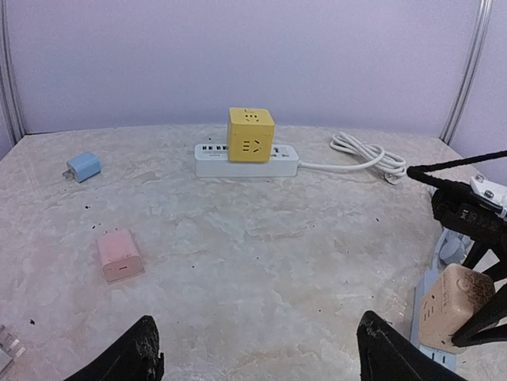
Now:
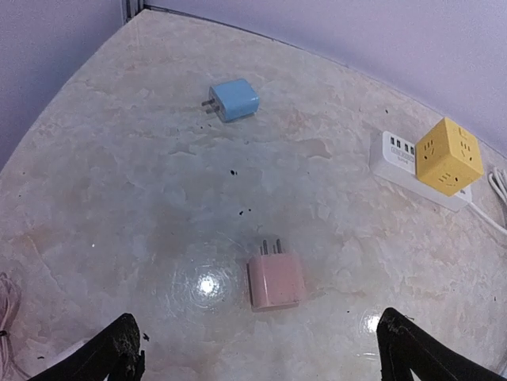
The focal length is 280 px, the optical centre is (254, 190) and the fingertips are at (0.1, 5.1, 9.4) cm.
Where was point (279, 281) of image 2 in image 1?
[113, 246]
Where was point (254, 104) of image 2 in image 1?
[96, 162]
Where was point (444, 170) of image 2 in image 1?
[240, 139]
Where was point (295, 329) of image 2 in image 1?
[146, 289]
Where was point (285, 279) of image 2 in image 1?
[118, 244]
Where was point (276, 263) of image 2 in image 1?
[110, 237]
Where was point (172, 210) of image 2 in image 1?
[47, 239]
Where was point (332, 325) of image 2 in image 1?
[180, 279]
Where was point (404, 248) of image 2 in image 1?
[240, 212]
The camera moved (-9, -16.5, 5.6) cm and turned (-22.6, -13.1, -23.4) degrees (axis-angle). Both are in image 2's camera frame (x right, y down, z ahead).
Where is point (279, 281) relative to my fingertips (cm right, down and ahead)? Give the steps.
Match in image 1: (113, 246)
Lens distortion: large, but it mostly cancels out here
Corrected for the turn = (113, 246) rotated by (22.6, 13.1, 23.4) degrees = (194, 91)
Parallax in y = 91 − 281 = -190 px
Pixels from centre = 91 − 190 = -99 px
Depth = (focal length × move down − pixels from centre × move ahead) / parallax = (280 × (-16.5) − (-99) × 5.6) / (-190) = (-4620 − (-554.4)) / (-190) = -4065.6 / (-190) = 21.4 cm
Right of the camera ≈ 2.0 cm
Down from the camera ≈ 7.2 cm
From the fingertips = (right, down, depth) − fingertips = (2.0, 7.2, 21.4) − (0.1, 5.1, 9.4) = (1.9, 2.1, 12.0) cm
Between the fingers? no
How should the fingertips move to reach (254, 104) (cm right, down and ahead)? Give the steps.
Match in image 1: (96, 162)
Lens distortion: too large to triangulate
Estimated depth ≈ 30.0 cm
Right of the camera ≈ 0.0 cm
Down from the camera ≈ -9.5 cm
From the fingertips = (right, down, depth) − fingertips = (0.0, -9.5, 30.0) − (0.1, 5.1, 9.4) = (-0.1, -14.6, 20.6) cm
Between the fingers? no
